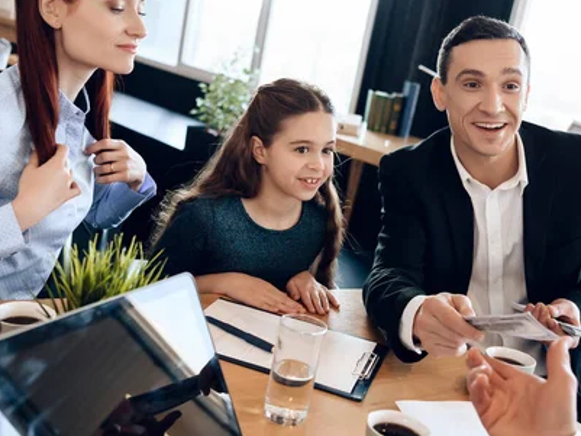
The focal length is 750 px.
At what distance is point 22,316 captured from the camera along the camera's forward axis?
109 centimetres

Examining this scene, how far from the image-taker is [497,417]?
1.02m

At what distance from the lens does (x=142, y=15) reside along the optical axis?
163 centimetres

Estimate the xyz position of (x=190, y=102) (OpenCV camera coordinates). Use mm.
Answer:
(-705, -819, 5348)

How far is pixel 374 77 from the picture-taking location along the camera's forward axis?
426 centimetres

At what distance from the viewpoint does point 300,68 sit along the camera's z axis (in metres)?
4.93

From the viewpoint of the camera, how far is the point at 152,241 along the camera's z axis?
1.98 metres

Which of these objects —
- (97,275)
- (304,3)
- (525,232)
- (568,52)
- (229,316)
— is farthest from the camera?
(304,3)

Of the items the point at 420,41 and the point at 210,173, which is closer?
the point at 210,173

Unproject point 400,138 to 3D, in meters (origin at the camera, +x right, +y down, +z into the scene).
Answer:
(0.56, -0.41, 3.81)

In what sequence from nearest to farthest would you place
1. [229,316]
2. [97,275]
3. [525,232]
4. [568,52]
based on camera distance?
[97,275]
[229,316]
[525,232]
[568,52]

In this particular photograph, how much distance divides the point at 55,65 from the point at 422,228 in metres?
0.93

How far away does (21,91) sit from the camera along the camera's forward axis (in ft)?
4.84

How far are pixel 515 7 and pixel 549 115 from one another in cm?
57

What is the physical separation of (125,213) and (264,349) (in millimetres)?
758

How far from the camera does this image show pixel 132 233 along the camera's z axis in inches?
139

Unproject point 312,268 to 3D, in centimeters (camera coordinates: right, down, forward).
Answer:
(6, 14, 203)

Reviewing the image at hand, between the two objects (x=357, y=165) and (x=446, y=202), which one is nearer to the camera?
(x=446, y=202)

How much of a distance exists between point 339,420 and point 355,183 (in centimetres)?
277

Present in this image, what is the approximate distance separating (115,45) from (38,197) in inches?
15.8

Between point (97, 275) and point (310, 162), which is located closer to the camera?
point (97, 275)

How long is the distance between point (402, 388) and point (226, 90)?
9.52 ft

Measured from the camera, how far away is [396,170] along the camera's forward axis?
1939 mm
